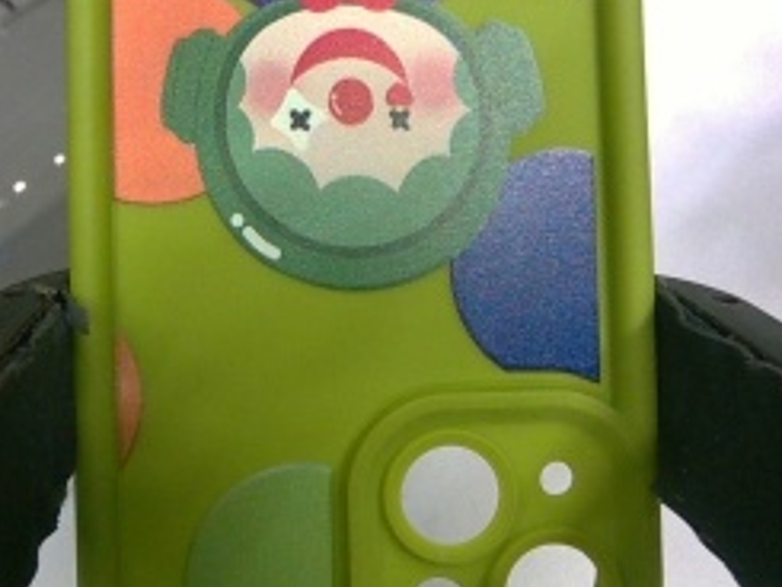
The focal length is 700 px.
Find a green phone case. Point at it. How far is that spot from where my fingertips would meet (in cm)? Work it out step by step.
Where the fingertips would meet: at (352, 336), depth ≈ 11.4 cm
Green phone case: at (362, 202), depth ≈ 8.2 cm
Ahead = object depth - fingertip depth = 8.2 - 11.4 = -3.2 cm
Right of the fingertips ≈ -0.1 cm
Down from the fingertips ≈ -1.8 cm
Distance = √(ahead² + right² + down²) = √((-3.2)² + (-0.1)² + (-1.8)²) = 3.7 cm
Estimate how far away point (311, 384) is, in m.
0.082
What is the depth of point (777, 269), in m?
0.205
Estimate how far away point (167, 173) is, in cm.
8.3
